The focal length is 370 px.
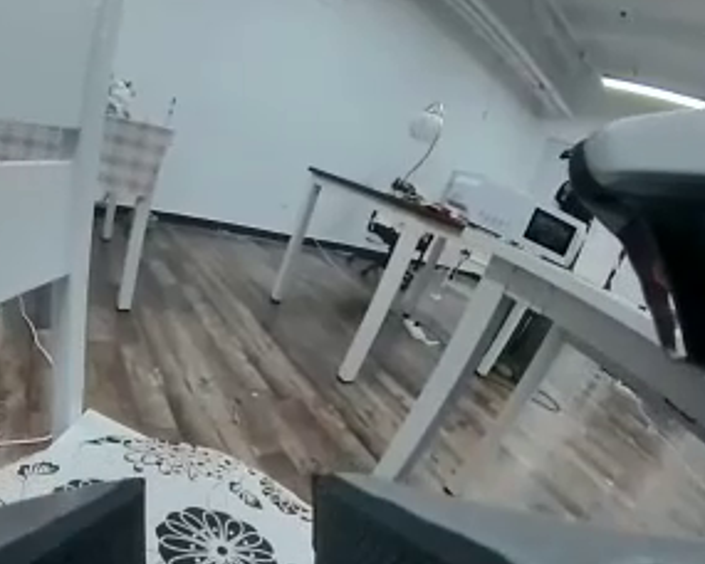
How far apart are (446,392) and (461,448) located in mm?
956

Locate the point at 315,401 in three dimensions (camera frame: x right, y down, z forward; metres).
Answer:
(-0.126, 0.449, 1.384)

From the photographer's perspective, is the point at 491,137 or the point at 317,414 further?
the point at 491,137

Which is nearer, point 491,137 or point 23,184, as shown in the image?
point 23,184

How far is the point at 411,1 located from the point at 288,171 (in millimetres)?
2187

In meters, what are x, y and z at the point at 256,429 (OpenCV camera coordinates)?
(-0.283, 0.459, 1.096)

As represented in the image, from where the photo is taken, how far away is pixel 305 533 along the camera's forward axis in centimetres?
32.5

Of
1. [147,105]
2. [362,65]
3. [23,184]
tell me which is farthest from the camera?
[362,65]

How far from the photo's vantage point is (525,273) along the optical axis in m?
0.63

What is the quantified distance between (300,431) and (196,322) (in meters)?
0.70

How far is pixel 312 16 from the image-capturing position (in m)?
2.91

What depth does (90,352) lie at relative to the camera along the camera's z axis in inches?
41.25

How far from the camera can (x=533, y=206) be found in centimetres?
200.5

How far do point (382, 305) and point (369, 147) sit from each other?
2778 millimetres

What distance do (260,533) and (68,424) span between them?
0.816ft

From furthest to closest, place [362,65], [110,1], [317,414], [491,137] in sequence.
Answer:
[491,137]
[362,65]
[317,414]
[110,1]

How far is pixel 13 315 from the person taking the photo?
1002 mm

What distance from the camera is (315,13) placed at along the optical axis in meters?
2.91

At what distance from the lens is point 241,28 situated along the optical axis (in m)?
2.58

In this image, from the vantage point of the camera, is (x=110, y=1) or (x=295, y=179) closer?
(x=110, y=1)

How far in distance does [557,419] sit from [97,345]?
158.9cm

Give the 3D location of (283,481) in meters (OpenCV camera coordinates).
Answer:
(-0.168, 0.549, 0.956)

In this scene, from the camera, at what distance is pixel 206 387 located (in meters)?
1.18
